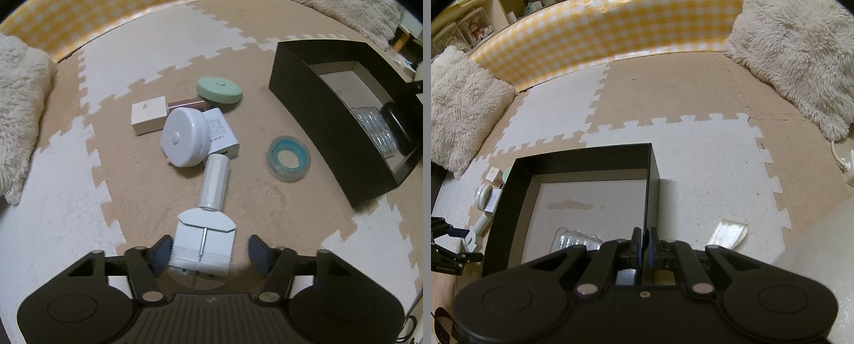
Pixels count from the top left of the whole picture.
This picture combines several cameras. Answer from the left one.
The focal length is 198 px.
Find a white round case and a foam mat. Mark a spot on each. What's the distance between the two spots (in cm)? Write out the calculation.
White round case: pixel (184, 137), depth ≈ 15.7 cm
Foam mat: pixel (264, 199), depth ≈ 17.6 cm
Difference across the image ≈ 8.7 cm
Depth difference = 17.6 − 15.7 = 1.9 cm
Straight-line distance = √(difference across the image² + depth difference²) = √(8.7² + 1.9²) = 8.9 cm
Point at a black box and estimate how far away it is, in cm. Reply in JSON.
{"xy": [330, 116], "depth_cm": 14.4}
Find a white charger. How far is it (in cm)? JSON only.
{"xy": [222, 132], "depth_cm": 17.2}
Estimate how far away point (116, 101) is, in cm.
22.3
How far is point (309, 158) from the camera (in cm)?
17.2
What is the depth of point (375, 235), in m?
0.157
